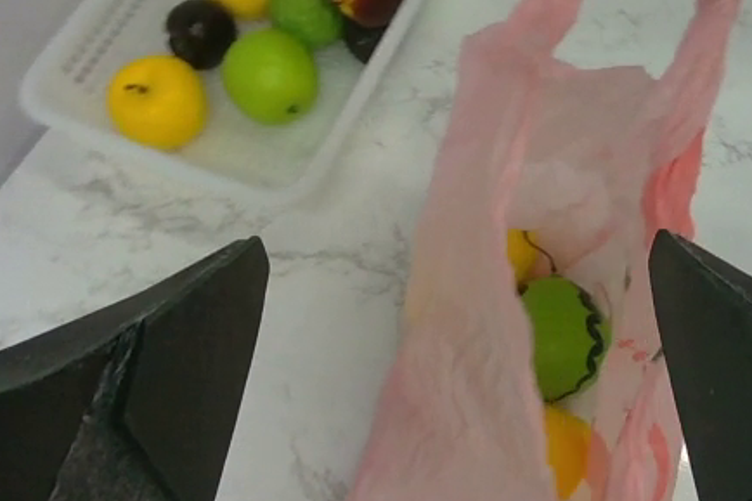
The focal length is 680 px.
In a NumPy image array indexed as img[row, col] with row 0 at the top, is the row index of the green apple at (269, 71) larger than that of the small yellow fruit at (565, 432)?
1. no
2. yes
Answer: 1.
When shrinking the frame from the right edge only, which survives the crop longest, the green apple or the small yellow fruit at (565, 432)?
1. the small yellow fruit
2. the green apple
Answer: 2.
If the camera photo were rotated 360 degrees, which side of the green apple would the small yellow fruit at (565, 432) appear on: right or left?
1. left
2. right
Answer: 2.
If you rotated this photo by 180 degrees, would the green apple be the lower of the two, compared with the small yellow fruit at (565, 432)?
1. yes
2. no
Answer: 1.
